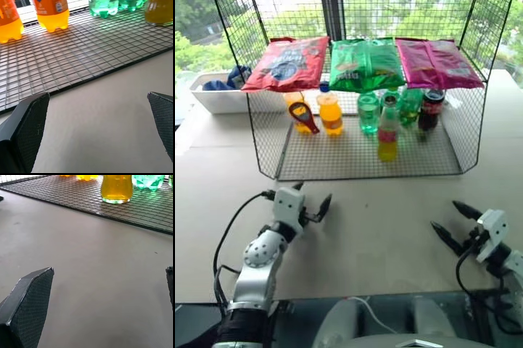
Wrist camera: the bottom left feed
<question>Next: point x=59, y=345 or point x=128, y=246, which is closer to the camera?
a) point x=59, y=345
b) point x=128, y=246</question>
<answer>a</answer>
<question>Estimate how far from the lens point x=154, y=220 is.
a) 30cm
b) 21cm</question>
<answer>b</answer>
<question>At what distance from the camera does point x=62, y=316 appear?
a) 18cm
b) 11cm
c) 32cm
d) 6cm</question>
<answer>b</answer>
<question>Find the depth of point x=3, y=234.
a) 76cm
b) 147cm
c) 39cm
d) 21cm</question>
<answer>d</answer>
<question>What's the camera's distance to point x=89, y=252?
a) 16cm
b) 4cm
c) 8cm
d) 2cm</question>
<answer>a</answer>
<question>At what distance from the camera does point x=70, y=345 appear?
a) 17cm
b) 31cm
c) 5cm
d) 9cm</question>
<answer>d</answer>
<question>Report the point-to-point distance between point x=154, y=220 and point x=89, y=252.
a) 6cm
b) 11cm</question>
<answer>b</answer>
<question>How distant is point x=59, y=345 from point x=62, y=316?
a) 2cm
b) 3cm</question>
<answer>a</answer>
